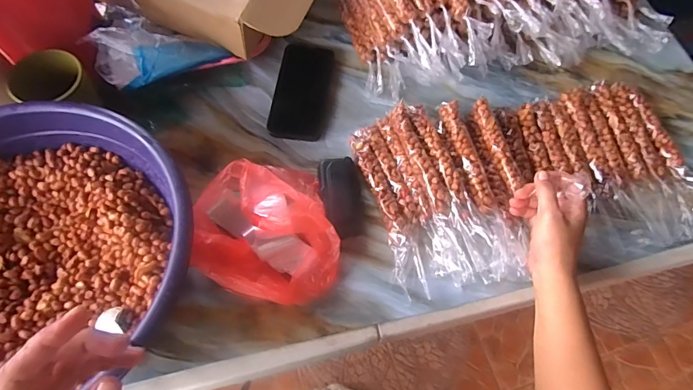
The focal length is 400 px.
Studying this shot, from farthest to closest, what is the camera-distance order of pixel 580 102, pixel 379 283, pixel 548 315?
1. pixel 580 102
2. pixel 379 283
3. pixel 548 315

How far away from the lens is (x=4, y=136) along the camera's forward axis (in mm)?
440

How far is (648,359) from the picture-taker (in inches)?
50.93

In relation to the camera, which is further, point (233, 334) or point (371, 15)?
point (371, 15)

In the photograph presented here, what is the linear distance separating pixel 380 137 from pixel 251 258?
236mm

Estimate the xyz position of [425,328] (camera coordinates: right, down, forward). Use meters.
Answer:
(0.089, 0.150, 0.445)

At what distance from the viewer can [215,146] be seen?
0.549 metres

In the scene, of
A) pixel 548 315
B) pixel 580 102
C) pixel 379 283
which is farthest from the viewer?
pixel 580 102

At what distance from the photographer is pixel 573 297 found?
1.322 feet

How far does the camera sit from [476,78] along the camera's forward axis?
613mm

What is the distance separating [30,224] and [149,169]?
14.0 centimetres

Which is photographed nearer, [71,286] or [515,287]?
[71,286]

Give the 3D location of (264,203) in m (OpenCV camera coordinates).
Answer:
(-0.102, 0.010, 0.495)

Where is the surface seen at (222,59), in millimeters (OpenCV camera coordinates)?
(-180, -197, 577)

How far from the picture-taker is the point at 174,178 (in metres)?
0.410

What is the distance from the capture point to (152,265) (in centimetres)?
42.4

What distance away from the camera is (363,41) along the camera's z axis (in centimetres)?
59.7

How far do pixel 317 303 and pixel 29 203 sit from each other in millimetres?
344

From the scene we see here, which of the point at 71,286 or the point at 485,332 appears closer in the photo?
the point at 71,286

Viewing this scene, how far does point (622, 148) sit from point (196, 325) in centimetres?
59.4

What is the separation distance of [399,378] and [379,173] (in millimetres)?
956

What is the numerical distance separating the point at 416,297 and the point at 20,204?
1.508 feet

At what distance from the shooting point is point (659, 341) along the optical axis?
1.298 meters
